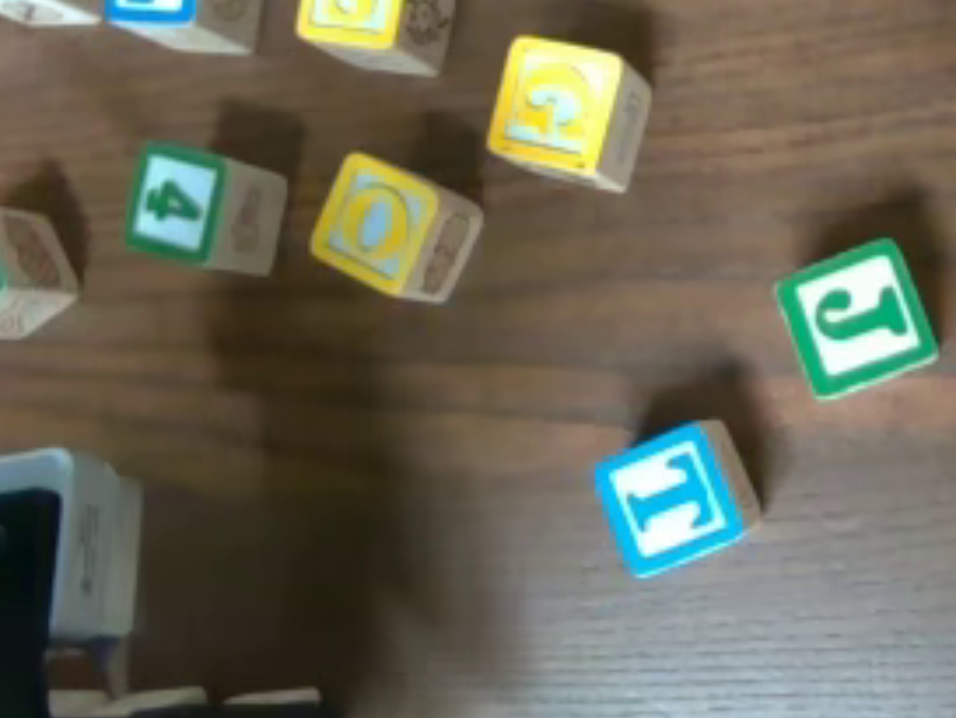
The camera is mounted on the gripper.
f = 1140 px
<question>With image x growing to the right, if the target is the yellowish block at (397,225) and the gripper is at the green-framed cube at (849,302), is the error (target x minus gripper x) positive or negative? Answer in JSON.</question>
<answer>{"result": "negative"}</answer>
<question>Reading the objects left to right like words in a sentence, does the green-framed cube at (849,302) come after or before the yellowish block at (397,225)? Answer in JSON.</question>
<answer>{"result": "after"}</answer>
